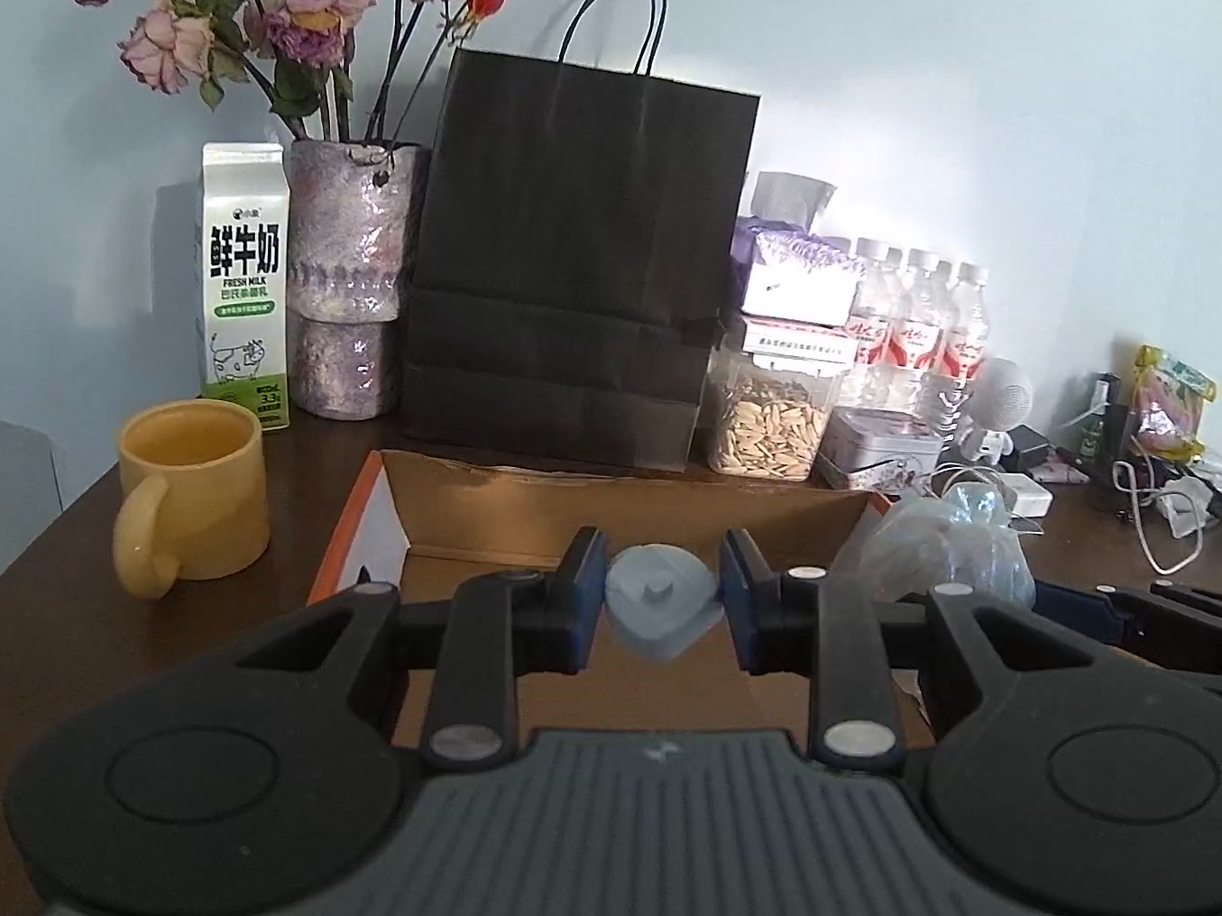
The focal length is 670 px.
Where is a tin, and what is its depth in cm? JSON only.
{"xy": [884, 452], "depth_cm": 59.2}
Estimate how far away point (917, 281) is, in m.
0.65
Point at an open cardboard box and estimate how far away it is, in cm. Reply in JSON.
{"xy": [577, 498], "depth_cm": 40.0}
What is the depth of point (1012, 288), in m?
0.71
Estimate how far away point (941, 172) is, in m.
0.65
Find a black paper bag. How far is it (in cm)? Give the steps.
Position in the image: (577, 265)
Edges: (417, 241), (726, 291)
Apparent span = √((726 − 417)² + (291 − 241)²) = 313 px
Physical span ≈ 25.6 cm
Distance from the camera = focal length × physical span ÷ apparent span = 670 × 25.6 ÷ 313 = 54.8 cm
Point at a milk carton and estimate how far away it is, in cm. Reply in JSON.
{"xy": [244, 285], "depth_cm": 44.6}
